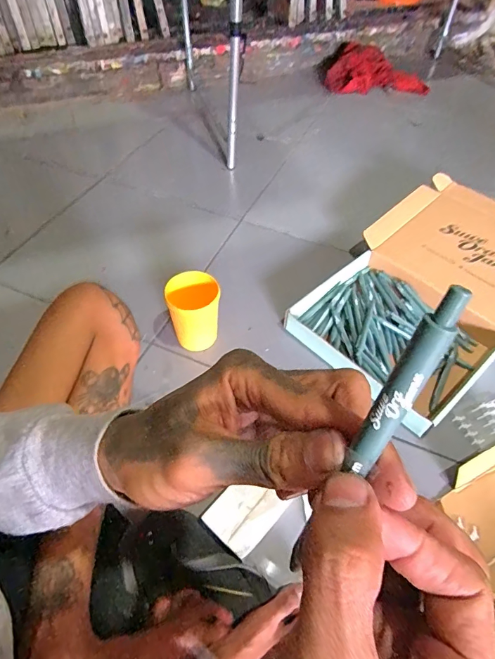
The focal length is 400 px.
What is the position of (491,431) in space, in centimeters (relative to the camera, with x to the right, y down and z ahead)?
(38.7, 16.1, 63.2)

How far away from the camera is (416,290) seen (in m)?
0.779

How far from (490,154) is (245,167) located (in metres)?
0.821

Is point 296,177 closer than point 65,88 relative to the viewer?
Yes

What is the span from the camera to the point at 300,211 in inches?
38.70

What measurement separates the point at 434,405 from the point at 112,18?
4.530ft

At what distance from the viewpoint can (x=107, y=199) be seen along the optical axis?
959 mm

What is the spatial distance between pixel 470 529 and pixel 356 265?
490mm

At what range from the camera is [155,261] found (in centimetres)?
85.9

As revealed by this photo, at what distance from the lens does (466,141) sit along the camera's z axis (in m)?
1.278

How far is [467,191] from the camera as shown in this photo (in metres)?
0.864

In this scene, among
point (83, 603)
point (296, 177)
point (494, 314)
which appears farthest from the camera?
point (296, 177)

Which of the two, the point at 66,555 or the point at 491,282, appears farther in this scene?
the point at 491,282

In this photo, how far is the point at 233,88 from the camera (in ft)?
3.057

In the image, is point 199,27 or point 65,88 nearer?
point 65,88

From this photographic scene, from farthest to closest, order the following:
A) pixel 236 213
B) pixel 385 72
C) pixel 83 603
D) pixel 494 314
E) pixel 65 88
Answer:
pixel 385 72
pixel 65 88
pixel 236 213
pixel 494 314
pixel 83 603

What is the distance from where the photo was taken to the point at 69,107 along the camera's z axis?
114.4cm

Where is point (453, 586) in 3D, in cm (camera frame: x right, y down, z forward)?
(6.9, 8.7, 13.4)

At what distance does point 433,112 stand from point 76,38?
3.695 ft

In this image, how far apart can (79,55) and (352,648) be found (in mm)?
1527

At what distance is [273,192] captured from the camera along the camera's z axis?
1.009m

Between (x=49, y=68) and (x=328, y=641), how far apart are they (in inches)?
57.56

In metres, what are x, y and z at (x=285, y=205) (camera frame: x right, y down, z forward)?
(0.095, -0.306, 0.985)
